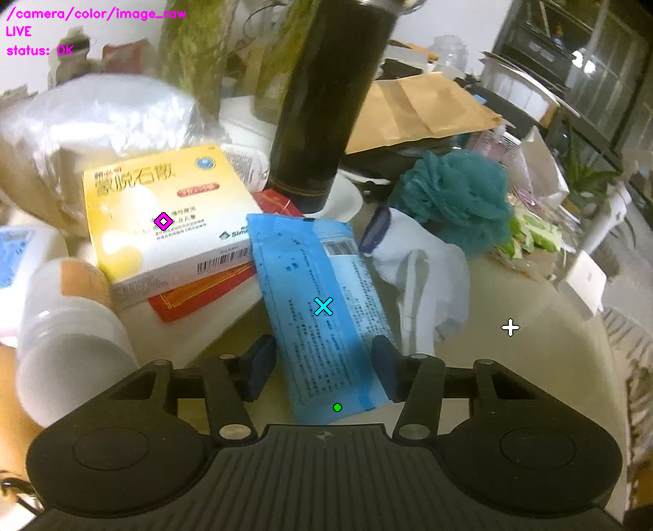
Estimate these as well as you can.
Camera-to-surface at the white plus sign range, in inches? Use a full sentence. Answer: From the look of it, the surface at the white plus sign is 10.0 inches from the camera.
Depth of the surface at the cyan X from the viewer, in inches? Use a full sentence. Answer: From the viewpoint of this photo, the surface at the cyan X is 6.7 inches away.
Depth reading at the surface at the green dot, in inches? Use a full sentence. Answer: Measured from the camera, the surface at the green dot is 5.7 inches away.
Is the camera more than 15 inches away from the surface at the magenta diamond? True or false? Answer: false
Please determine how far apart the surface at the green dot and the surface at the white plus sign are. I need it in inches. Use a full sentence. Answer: The actual distance between the surface at the green dot and the surface at the white plus sign is close to 8.2 inches.
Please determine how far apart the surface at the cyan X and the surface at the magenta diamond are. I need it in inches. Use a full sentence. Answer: From the surface at the cyan X to the surface at the magenta diamond it is 4.2 inches.
